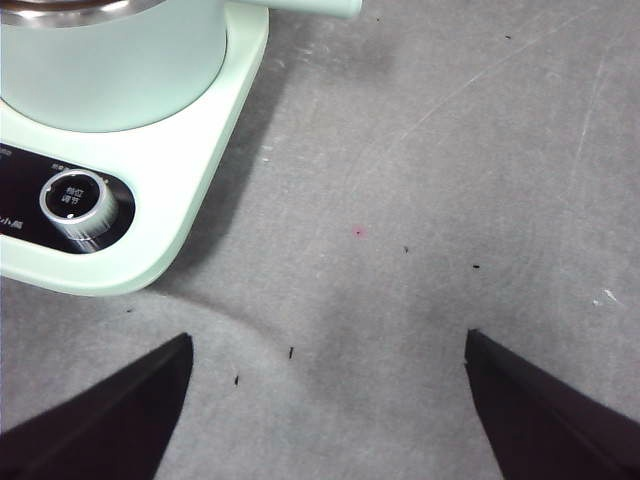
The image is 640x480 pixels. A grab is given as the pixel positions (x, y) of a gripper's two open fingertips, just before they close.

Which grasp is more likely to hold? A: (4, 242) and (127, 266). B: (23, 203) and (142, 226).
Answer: B

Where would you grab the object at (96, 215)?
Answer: [[27, 232], [140, 193]]

